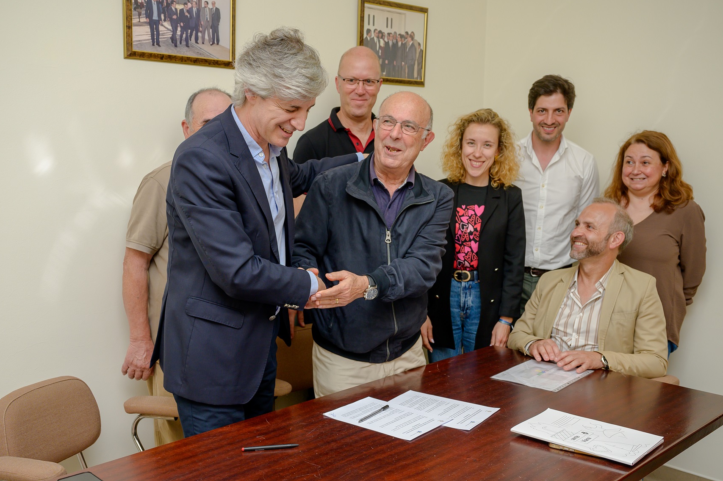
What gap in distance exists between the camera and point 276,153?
2105 millimetres

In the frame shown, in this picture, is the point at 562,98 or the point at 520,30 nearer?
the point at 562,98

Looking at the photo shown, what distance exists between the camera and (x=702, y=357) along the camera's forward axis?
12.1ft

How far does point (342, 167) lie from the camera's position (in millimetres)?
2442

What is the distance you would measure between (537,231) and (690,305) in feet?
3.43

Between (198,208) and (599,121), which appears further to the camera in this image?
(599,121)

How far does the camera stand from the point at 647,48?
12.6 ft

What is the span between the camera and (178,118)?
3.08m

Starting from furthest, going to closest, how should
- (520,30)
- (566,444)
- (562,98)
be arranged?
1. (520,30)
2. (562,98)
3. (566,444)

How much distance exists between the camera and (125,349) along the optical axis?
2977 millimetres

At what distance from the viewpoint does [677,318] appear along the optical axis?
345cm

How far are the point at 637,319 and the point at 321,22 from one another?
236cm

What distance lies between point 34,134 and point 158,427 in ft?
4.80

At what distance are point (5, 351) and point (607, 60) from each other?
150 inches

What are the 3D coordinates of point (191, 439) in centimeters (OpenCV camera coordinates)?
(-48, 56, 171)

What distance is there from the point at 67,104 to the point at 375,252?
1.55 metres

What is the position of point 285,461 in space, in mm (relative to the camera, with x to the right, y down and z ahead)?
(-198, 576, 1591)

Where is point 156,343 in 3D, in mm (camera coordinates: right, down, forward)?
(-719, 361, 2127)

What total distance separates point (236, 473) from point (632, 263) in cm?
265

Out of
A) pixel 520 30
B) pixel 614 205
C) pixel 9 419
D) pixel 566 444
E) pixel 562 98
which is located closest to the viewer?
pixel 566 444

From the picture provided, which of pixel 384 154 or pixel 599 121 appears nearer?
pixel 384 154

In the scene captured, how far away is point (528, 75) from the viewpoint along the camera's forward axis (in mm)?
4489

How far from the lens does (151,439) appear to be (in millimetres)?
3184
